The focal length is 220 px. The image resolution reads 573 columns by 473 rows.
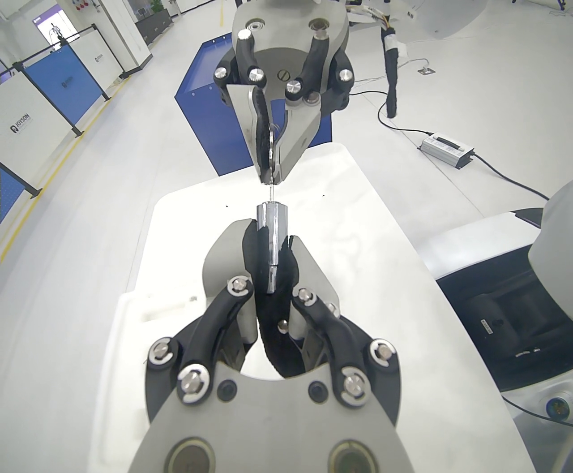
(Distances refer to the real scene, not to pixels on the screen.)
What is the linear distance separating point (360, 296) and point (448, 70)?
8.550 feet

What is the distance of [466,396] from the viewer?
0.25 m

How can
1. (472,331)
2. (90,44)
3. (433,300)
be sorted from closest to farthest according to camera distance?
(433,300)
(472,331)
(90,44)

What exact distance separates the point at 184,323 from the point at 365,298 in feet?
1.06

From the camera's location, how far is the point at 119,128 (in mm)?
2886

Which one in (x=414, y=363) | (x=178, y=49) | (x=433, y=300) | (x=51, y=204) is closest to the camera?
(x=414, y=363)

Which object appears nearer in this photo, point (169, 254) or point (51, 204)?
point (169, 254)

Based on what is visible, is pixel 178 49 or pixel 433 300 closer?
pixel 433 300

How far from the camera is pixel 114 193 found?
1931mm

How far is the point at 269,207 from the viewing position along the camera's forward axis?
12.2 centimetres

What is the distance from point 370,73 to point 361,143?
46.40 inches

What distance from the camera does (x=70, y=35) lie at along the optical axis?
333.9 cm

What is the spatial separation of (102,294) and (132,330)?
1.23 metres

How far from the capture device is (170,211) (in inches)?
24.46

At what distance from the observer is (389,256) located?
38.8 centimetres

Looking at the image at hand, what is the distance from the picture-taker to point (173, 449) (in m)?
0.05

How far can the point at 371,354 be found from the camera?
0.228 ft

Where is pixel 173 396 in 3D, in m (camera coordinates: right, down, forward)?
(-0.028, 0.042, 0.056)

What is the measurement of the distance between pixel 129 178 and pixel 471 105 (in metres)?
2.96

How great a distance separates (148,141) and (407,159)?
2577mm

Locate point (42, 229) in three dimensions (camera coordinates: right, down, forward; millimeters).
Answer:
(-2282, -107, 1948)

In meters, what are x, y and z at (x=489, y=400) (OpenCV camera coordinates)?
(0.275, 0.204, 0.242)

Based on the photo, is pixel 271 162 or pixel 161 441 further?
pixel 271 162
